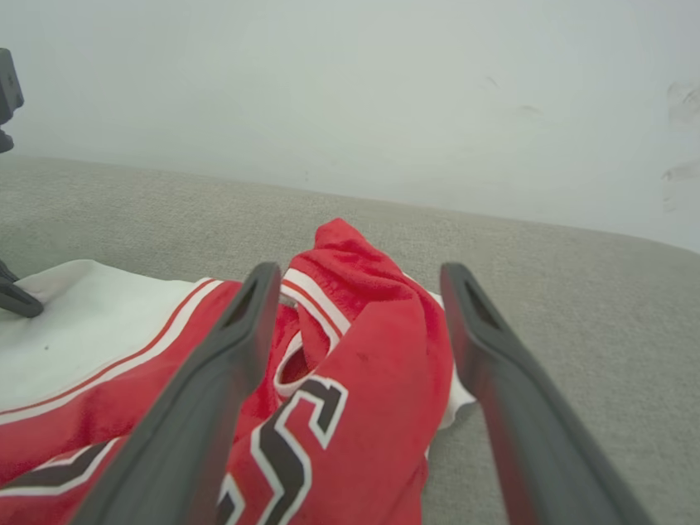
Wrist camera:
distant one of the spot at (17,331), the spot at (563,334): the spot at (563,334)
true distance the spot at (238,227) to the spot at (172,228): 0.05m
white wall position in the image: (407,82)
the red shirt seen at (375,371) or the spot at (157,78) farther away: the spot at (157,78)
